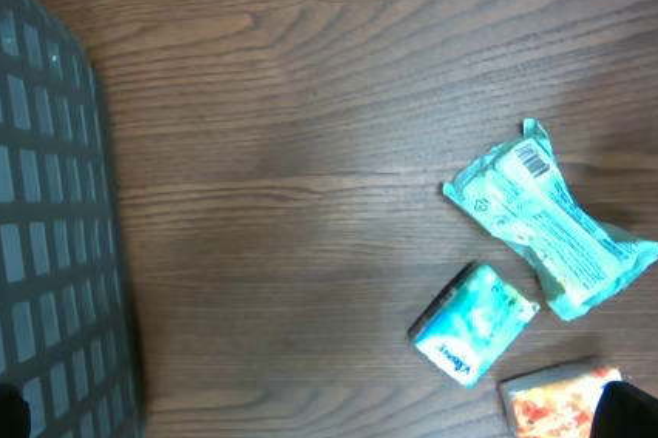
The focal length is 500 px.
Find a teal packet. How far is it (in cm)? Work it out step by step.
Pixel: (587, 256)
Edges: (489, 152), (618, 289)
Size in pixels = sqrt((618 - 489)^2 + (289 - 152)^2) = 188 px
True size: about 12.1 cm
Depth = focal length * true size / size in pixels = 500 * 12.1 / 188 = 32.2 cm
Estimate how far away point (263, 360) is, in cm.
38.8
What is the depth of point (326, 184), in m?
0.372
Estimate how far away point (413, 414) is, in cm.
37.8
